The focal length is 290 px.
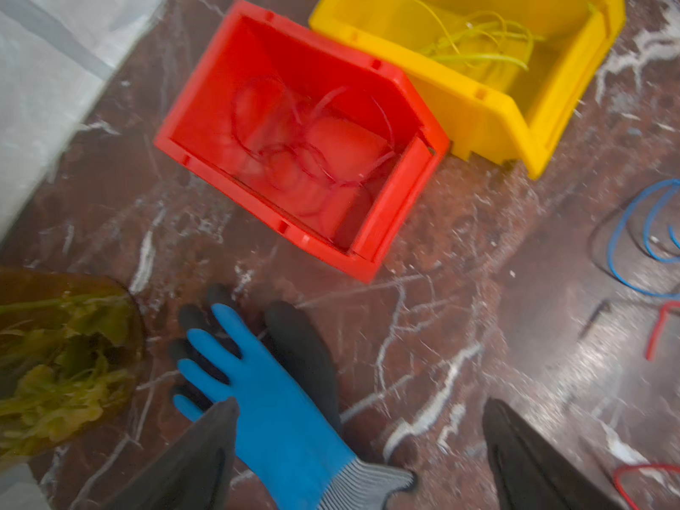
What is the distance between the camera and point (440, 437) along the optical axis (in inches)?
8.45

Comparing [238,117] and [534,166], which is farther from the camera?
[238,117]

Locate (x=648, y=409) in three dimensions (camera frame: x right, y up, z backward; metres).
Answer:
(0.210, -0.099, -0.181)

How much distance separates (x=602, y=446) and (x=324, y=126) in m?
0.318

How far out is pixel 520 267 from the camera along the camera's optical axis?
212mm

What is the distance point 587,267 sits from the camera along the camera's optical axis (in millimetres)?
200

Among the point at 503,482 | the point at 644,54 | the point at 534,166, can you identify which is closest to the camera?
the point at 503,482

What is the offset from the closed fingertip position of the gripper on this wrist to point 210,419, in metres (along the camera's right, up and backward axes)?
(-0.044, 0.005, 0.010)

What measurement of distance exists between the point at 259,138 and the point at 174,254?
0.138 metres

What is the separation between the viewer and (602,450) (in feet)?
0.610

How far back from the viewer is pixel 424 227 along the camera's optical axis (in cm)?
23.6

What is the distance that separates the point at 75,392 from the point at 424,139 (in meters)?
0.338

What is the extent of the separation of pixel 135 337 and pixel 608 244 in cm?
41.5

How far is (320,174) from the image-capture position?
0.264m

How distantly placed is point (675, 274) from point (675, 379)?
0.067m

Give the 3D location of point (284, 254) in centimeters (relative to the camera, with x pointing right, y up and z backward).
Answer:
(-5.0, 0.0, -26.7)

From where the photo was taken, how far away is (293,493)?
0.211 m

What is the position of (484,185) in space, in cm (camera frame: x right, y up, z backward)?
(11.9, 5.4, -22.6)

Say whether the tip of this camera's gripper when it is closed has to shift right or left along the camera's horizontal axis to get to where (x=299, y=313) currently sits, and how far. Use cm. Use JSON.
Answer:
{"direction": "left", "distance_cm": 4.1}

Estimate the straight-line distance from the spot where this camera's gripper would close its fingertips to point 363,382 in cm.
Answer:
14.8

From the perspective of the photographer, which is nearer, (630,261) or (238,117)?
(630,261)

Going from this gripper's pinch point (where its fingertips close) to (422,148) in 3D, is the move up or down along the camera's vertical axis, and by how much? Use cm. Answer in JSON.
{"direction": "up", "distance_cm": 12.2}

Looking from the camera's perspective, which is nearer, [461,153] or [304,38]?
[304,38]

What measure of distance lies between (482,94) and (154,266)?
1.056 ft

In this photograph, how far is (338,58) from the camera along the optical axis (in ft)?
0.618

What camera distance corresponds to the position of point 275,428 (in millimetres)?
221

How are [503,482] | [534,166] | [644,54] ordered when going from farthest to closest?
1. [644,54]
2. [534,166]
3. [503,482]
